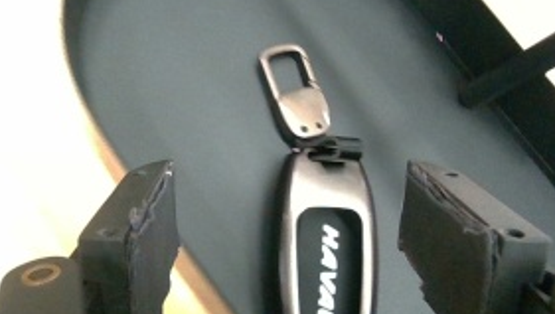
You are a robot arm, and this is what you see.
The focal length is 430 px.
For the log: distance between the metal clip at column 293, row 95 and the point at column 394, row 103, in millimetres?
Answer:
Around 48 millimetres.
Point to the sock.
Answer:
Not visible.
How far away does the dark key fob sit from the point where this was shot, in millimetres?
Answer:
Around 158 millimetres.
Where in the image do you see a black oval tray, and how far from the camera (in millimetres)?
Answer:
column 160, row 58, 184 millimetres
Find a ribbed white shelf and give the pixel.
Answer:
Not visible.
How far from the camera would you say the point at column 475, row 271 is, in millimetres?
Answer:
Around 74 millimetres.
